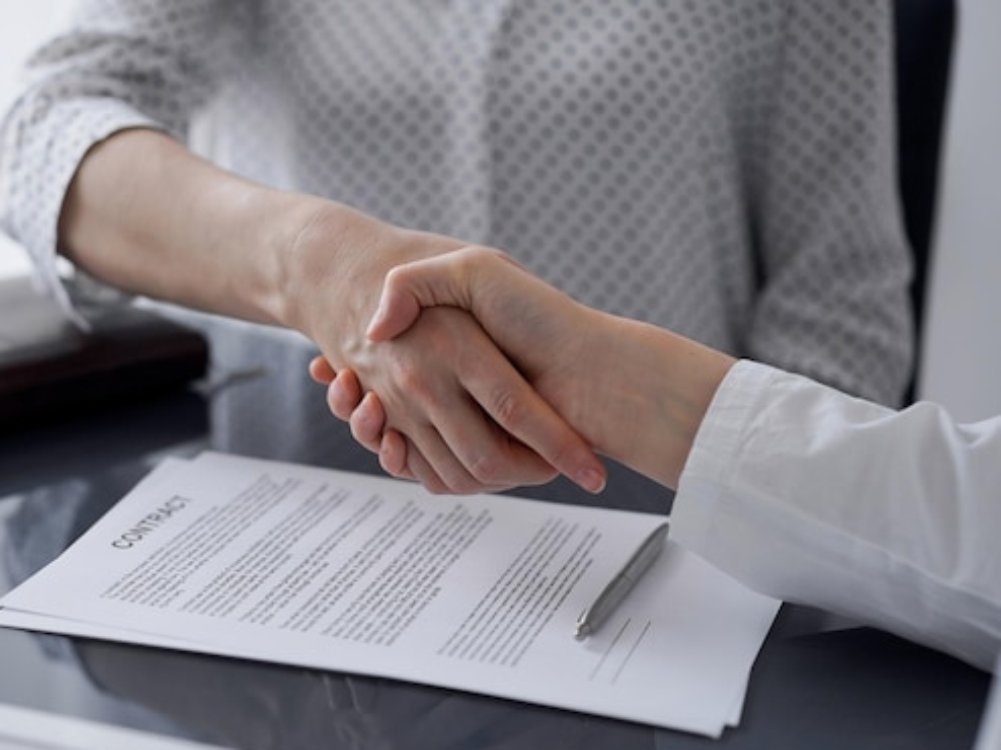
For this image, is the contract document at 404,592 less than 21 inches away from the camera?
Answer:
No
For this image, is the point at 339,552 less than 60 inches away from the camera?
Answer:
Yes
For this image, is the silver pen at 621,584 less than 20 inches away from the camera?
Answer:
No
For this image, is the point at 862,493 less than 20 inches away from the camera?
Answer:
No
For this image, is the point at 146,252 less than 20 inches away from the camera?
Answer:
No
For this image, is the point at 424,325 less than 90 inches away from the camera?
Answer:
Yes
